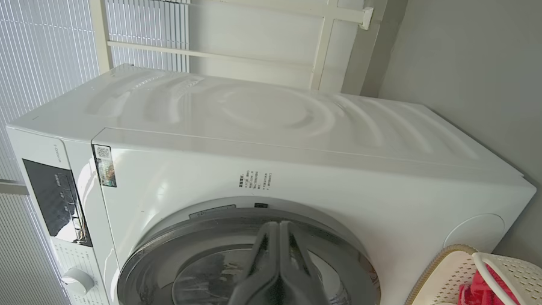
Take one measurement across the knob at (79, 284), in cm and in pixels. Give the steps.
Physical span ≈ 5.6 cm
Endpoints: (66, 271), (87, 292)
Span in pixels = √((87 − 66)² + (292 − 271)²) = 30 px
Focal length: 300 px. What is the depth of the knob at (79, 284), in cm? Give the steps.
Depth = focal length × physical span / span in pixels = 300 × 5.6 / 30 = 56.0 cm
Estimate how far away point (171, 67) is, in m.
1.227
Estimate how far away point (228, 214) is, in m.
0.423
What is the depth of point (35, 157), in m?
0.435
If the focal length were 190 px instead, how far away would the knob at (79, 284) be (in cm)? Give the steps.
Depth = focal length × physical span / span in pixels = 190 × 5.6 / 30 = 35.5 cm
